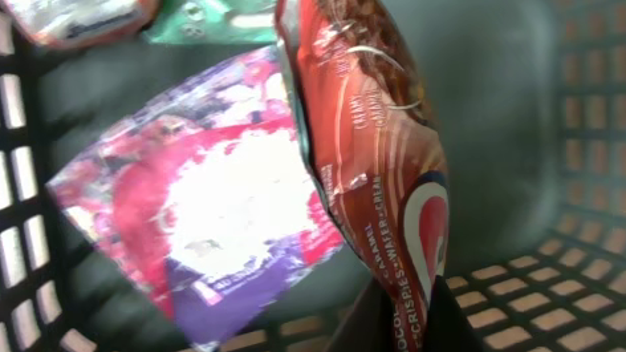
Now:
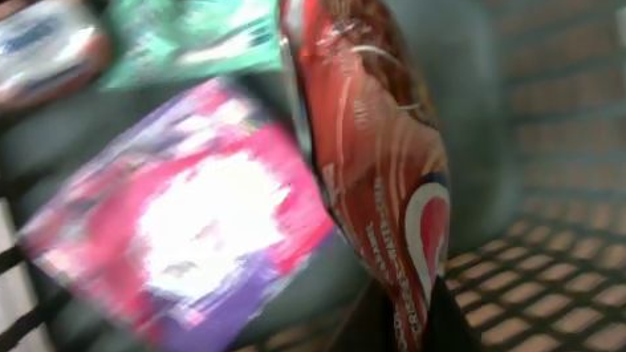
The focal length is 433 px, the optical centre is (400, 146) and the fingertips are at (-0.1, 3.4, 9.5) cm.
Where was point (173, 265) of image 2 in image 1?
[197, 242]
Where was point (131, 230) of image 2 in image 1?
[160, 197]
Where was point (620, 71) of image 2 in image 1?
out of view
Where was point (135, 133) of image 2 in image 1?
[177, 95]
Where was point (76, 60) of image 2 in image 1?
[124, 8]
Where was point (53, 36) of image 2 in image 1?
out of view
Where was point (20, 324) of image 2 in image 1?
[34, 277]
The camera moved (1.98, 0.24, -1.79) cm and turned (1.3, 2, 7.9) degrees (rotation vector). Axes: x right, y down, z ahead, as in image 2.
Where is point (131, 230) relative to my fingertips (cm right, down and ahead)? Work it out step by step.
Match in image 1: (160, 197)
Lens distortion: small
Without the rotation = (160, 197) rotated by (-1.3, -2, -7.9) degrees = (149, 242)
Shift in x = 149 - 131 = 18 px
Pixels from centre = 149 - 400 = -251 px
Depth = (focal length * move right - pixels from centre * move ahead) / shift = (433 * 1.98 - (-251) * (-1.79)) / 18 = (857.34 - 449.29) / 18 = 408.05 / 18 = 22.7 cm
Right of the camera = (x - centre x) * depth / focal length = (131 - 400) * 22.7 / 433 = -14.1 cm
Down from the camera = (y - centre y) * depth / focal length = (230 - 146) * 22.7 / 433 = 4.4 cm
Offset = (right, down, depth) - fingertips = (-14.1, 4.4, 22.7) - (-0.1, 3.4, 9.5) = (-14.0, 1.0, 13.2) cm
Is that point where the fingertips would close? no
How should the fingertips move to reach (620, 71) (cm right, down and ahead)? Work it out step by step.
Match in image 1: out of view, so can't triangulate
Depth by eye ~ 29.2 cm
Right of the camera ~ 15.0 cm
Down from the camera ~ -5.2 cm
Offset = (right, down, depth) - fingertips = (15.0, -5.2, 29.2) - (-0.1, 3.4, 9.5) = (15.1, -8.6, 19.7) cm
Is that point where the fingertips would close? no
